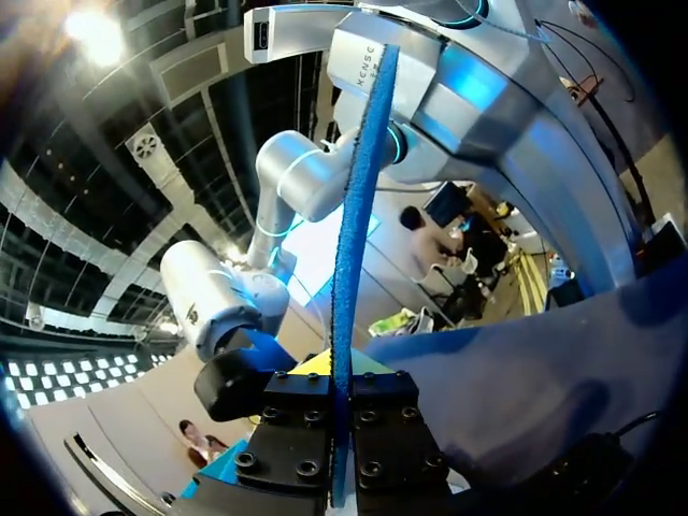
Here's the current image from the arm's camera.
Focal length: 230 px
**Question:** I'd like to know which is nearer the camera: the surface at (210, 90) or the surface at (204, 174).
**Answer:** The surface at (210, 90).

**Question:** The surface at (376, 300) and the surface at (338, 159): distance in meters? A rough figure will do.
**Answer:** 1.9 metres.

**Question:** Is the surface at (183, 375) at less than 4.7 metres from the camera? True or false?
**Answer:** True.

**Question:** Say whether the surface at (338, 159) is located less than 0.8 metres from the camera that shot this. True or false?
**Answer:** True.

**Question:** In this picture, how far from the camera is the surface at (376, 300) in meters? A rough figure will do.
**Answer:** 2.2 metres.

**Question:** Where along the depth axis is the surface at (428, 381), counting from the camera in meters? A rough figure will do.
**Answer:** 0.4 metres.

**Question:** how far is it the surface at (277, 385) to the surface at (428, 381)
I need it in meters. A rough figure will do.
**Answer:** 0.4 metres.

